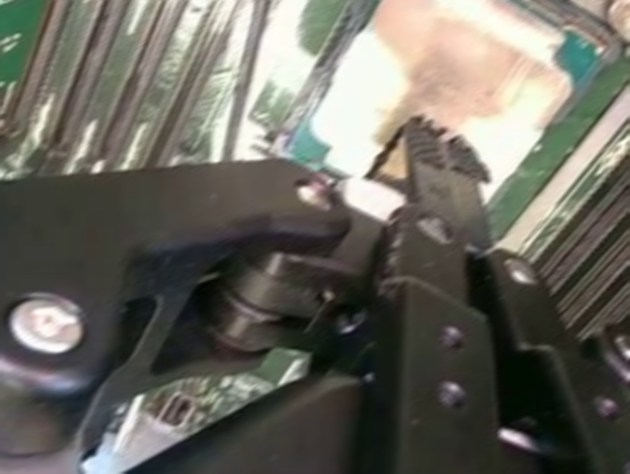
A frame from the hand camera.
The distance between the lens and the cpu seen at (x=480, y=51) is 15.3 centimetres.
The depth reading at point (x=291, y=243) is 10.6 centimetres.
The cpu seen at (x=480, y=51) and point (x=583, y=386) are 8.0 centimetres apart.
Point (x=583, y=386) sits 9.4 centimetres from the camera.
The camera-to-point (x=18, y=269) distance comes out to 7.5 centimetres.
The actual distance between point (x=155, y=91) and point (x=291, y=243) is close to 7.9 centimetres.
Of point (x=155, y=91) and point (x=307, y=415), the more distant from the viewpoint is point (x=155, y=91).
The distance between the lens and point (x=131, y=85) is 17.1 centimetres.
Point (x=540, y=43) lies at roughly 15.1 centimetres from the camera.
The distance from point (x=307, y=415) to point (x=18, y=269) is 3.0 centimetres.
